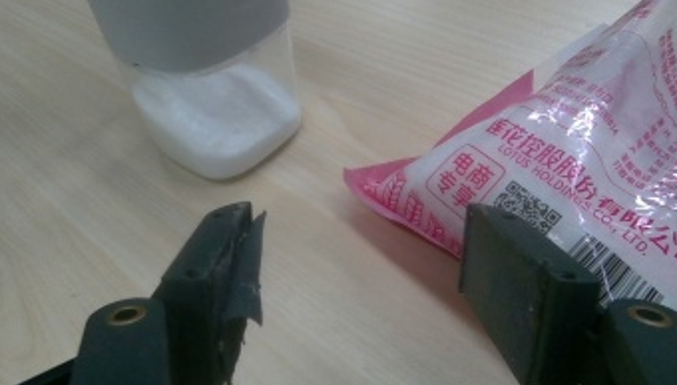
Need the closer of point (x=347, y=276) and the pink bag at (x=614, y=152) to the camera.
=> the pink bag at (x=614, y=152)
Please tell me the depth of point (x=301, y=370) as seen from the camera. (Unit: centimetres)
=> ~15.9 centimetres
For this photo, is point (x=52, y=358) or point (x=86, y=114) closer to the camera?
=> point (x=52, y=358)
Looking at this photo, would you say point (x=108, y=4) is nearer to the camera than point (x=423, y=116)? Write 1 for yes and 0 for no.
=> 1
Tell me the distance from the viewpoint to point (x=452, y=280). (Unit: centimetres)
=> ~18.3 centimetres
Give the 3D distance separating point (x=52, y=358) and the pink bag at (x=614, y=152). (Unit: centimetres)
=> ~22.1 centimetres
